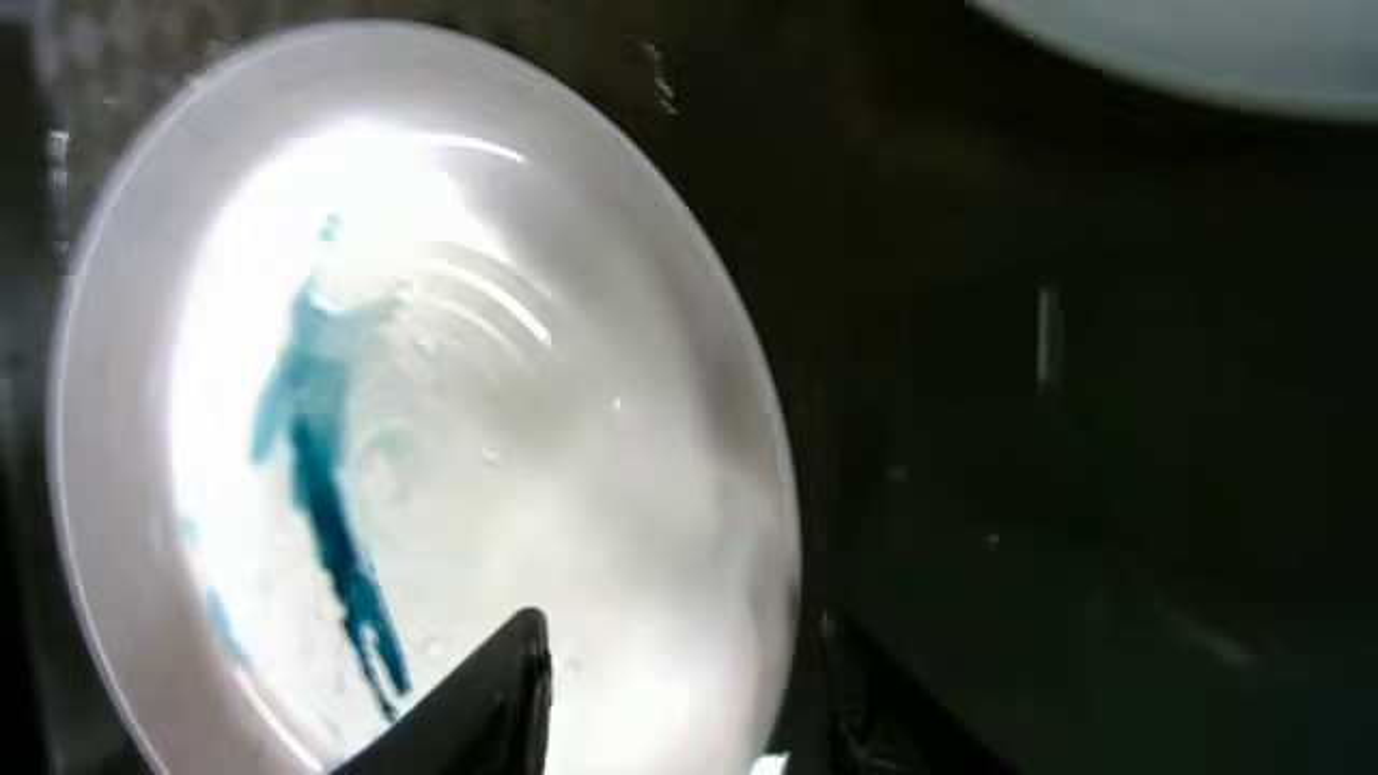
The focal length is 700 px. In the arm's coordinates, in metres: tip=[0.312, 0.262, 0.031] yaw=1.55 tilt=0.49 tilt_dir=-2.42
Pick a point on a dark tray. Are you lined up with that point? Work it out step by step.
Dark tray: at (1053, 562)
Spot straight below the gripper: (747, 563)
Error right in the picture ~ 0.051 m
Error up in the picture ~ 0.004 m
Picture right, in the arm's axes = (cos(yaw), sin(yaw)) = (cos(1.55), sin(1.55)) = (0.021, 1.000)
Picture up, in the arm's axes = (-sin(yaw), cos(yaw)) = (-1.000, 0.021)
Move = error right * picture right + error up * picture up = 0.051 * (0.021, 1.000) + 0.004 * (-1.000, 0.021) = (-0.003, 0.051) m
New position = tip + move = (0.312, 0.262) + (-0.003, 0.051) = (0.309, 0.313) m
Distance to move = sqrt((-0.003)**2 + 0.051**2) = 0.051 m
Lined up (within 0.02 m)? 0.051 >= 0.02, so no
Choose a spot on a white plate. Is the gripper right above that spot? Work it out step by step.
White plate: at (496, 369)
Spot straight below the gripper: (747, 563)
Error right in the picture ~ -0.052 m
Error up in the picture ~ 0.034 m
Picture right, in the arm's axes = (cos(yaw), sin(yaw)) = (cos(1.55), sin(1.55)) = (0.021, 1.000)
Picture up, in the arm's axes = (-sin(yaw), cos(yaw)) = (-1.000, 0.021)
Move = error right * picture right + error up * picture up = -0.052 * (0.021, 1.000) + 0.034 * (-1.000, 0.021) = (-0.035, -0.051) m
New position = tip + move = (0.312, 0.262) + (-0.035, -0.051) = (0.277, 0.211) m
Distance to move = sqrt((-0.035)**2 + (-0.051)**2) = 0.062 m
Lined up (within 0.02 m)? 0.062 >= 0.02, so no
